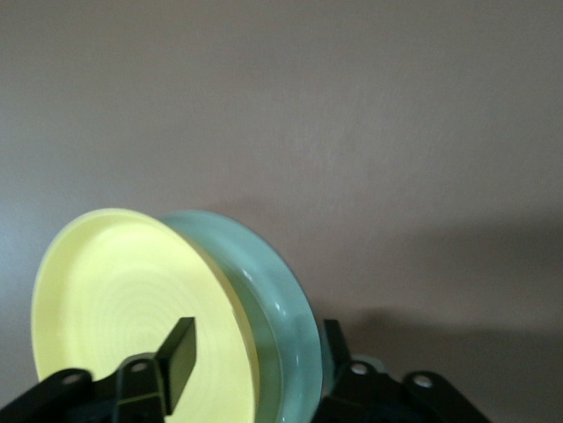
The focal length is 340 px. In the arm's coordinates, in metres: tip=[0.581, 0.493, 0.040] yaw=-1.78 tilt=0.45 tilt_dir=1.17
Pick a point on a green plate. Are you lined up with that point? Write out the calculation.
Green plate: pixel (274, 308)
Spot straight below the gripper: (294, 311)
Gap right in the image ≈ -0.012 m
Gap up in the image ≈ 0.002 m
Image right, in the arm's axes = (cos(yaw), sin(yaw)) = (cos(-1.78), sin(-1.78)) = (-0.208, -0.978)
Image up, in the arm's axes = (-sin(yaw), cos(yaw)) = (0.978, -0.208)
Move = gap right × image right + gap up × image up = -0.012 × (-0.208, -0.978) + 0.002 × (0.978, -0.208) = (0.004, 0.011) m
New position = tip + move = (0.581, 0.493) + (0.004, 0.011) = (0.585, 0.504) m
Distance to move = √(0.004² + 0.011²) = 0.012 m
Lined up (within 0.02 m)? 0.012 < 0.02, so yes
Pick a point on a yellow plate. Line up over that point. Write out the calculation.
Yellow plate: pixel (132, 308)
Spot straight below the gripper: (294, 311)
Gap right in the image ≈ -0.117 m
Gap up in the image ≈ -0.008 m
Image right, in the arm's axes = (cos(yaw), sin(yaw)) = (cos(-1.78), sin(-1.78)) = (-0.208, -0.978)
Image up, in the arm's axes = (-sin(yaw), cos(yaw)) = (0.978, -0.208)
Move = gap right × image right + gap up × image up = -0.117 × (-0.208, -0.978) + (-0.008) × (0.978, -0.208) = (0.017, 0.116) m
New position = tip + move = (0.581, 0.493) + (0.017, 0.116) = (0.598, 0.609) m
Distance to move = √(0.017² + 0.116²) = 0.117 m
Lined up before the move (within 0.02 m)? 0.117 ≥ 0.02, so no
